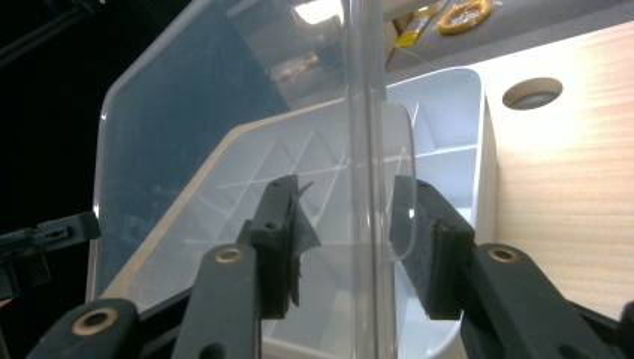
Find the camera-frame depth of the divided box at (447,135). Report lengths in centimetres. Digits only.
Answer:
32.3
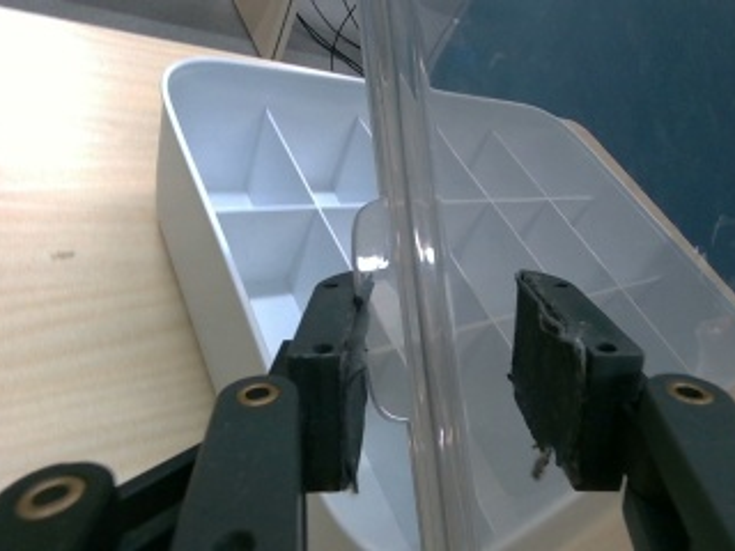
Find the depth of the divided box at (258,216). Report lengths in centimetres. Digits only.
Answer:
22.6
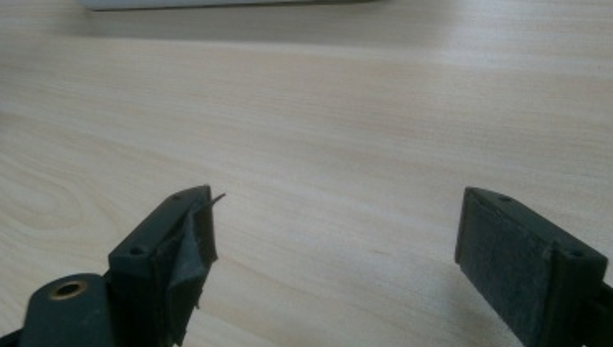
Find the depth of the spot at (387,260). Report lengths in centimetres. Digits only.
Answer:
13.2
